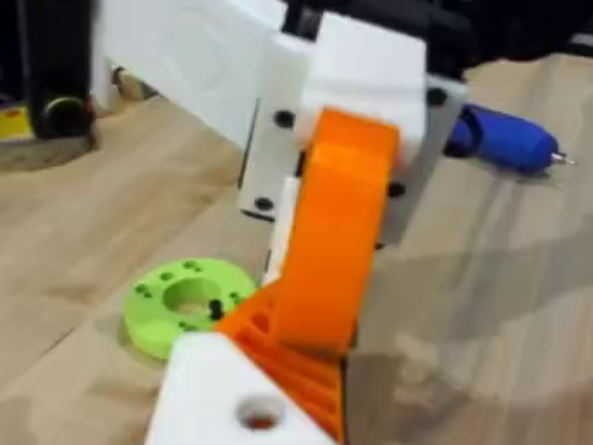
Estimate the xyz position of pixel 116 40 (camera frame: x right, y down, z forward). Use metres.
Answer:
(-0.074, -0.074, 0.270)

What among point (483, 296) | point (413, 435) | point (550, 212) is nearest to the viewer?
point (413, 435)

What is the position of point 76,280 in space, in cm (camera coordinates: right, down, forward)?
(-16.0, 4.3, 47.0)

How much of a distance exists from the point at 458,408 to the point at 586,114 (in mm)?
480

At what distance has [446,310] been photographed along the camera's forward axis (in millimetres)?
432

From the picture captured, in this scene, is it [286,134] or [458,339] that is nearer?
[286,134]

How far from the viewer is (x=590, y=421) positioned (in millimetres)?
347

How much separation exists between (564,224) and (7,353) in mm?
435

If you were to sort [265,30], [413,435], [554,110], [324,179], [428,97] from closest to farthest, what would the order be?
[324,179] < [428,97] < [265,30] < [413,435] < [554,110]

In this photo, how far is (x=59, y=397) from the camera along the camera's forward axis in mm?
377

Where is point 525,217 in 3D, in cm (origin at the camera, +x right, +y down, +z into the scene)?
(19.8, -0.5, 52.9)

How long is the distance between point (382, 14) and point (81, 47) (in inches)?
5.62

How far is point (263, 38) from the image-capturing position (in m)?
0.23

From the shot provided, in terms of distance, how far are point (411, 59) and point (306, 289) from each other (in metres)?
0.09

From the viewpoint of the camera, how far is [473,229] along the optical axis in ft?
1.69

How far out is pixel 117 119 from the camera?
2.322ft

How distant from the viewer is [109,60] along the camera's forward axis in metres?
0.28

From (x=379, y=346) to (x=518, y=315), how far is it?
105 millimetres

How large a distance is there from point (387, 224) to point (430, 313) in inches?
8.51

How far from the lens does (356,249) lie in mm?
133

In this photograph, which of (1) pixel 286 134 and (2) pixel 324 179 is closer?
(2) pixel 324 179

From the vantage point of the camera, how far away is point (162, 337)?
391 millimetres

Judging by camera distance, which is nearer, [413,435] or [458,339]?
[413,435]
